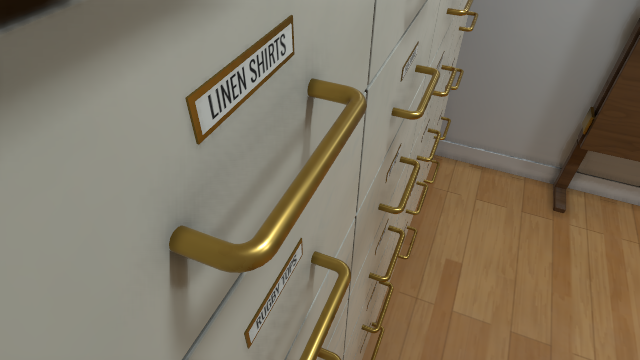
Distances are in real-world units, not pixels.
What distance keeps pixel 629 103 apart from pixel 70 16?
6.158 ft

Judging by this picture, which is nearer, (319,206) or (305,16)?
(305,16)

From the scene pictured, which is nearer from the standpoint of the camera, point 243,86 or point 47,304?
point 47,304

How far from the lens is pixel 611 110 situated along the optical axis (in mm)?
1565

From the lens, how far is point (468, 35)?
1.724 metres

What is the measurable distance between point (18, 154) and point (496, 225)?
189.8 cm

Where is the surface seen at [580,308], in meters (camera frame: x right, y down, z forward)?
(0.944, 0.466, 1.499)

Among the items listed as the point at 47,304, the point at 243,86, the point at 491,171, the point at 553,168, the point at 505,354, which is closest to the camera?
the point at 47,304

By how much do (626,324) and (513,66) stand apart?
1.055 m

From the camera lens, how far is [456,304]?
1.510m

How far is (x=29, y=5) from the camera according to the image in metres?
0.102

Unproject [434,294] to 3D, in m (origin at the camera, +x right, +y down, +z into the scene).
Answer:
(0.426, 0.426, 1.540)

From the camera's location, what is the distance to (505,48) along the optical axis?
1.698 m

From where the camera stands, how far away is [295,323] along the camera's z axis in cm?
40.2

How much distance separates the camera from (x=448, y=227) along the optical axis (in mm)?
1784

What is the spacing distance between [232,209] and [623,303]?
1.792m

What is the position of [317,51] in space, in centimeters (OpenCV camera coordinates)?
(-0.2, -8.3, 26.7)

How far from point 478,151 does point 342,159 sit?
180.5 cm

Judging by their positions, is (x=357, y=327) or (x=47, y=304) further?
(x=357, y=327)

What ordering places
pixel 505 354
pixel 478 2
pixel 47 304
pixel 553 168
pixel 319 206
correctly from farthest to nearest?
pixel 553 168, pixel 478 2, pixel 505 354, pixel 319 206, pixel 47 304

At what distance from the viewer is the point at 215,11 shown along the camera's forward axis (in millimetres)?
160

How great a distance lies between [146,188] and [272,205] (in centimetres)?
12.1

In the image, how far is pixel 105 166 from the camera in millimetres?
130
